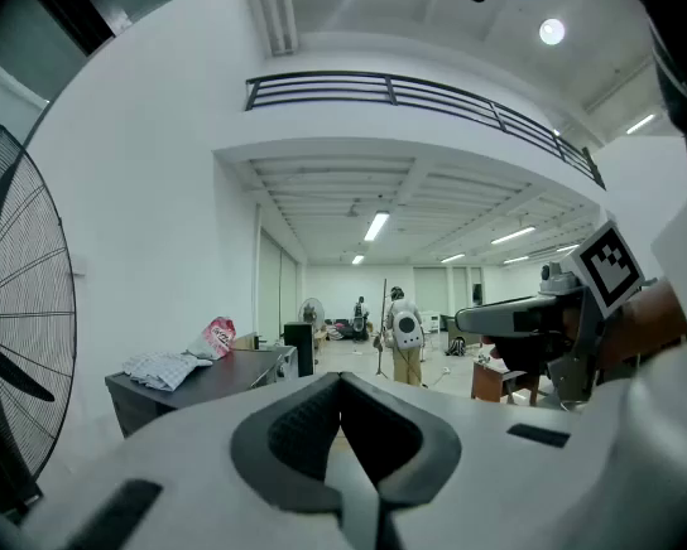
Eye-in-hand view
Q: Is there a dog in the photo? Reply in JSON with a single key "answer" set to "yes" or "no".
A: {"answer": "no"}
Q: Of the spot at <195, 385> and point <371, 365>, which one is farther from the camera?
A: point <371, 365>
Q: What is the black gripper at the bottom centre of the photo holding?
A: Nothing
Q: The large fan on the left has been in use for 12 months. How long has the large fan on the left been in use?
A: The large fan on the left has been in use for 12 months.
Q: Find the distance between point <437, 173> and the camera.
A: around 2.11 m
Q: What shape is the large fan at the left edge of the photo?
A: The fan has a round shape, though it is cut off by the edge of the photo.
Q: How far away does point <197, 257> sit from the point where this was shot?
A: around 1.23 m
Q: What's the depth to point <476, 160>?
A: around 1.49 m
